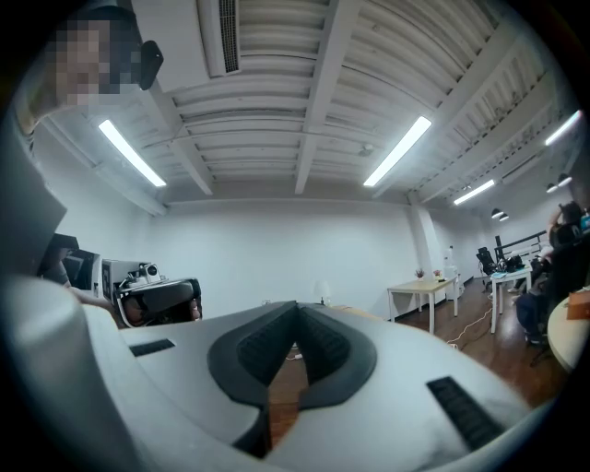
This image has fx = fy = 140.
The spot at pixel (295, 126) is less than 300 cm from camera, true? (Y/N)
Y
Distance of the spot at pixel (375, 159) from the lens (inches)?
about 80.3 in
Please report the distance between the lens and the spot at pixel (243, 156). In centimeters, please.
about 194.5 cm
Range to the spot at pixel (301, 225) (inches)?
about 98.6 in
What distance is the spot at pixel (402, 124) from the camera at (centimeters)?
about 132.9 cm
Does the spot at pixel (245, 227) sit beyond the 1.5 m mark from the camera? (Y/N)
Y
